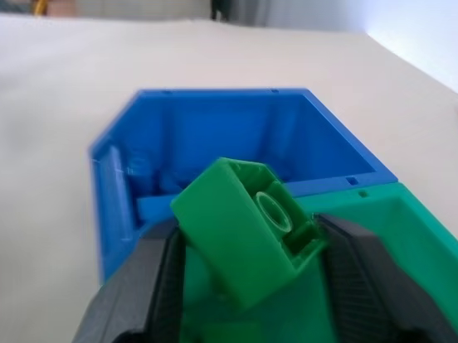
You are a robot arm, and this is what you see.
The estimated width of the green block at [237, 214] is 1.4 inches.
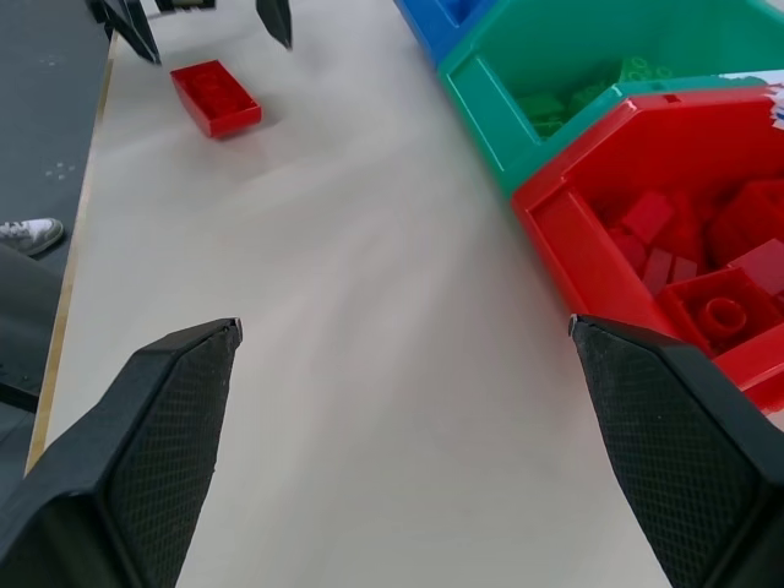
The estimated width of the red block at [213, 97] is 1.3 inches.
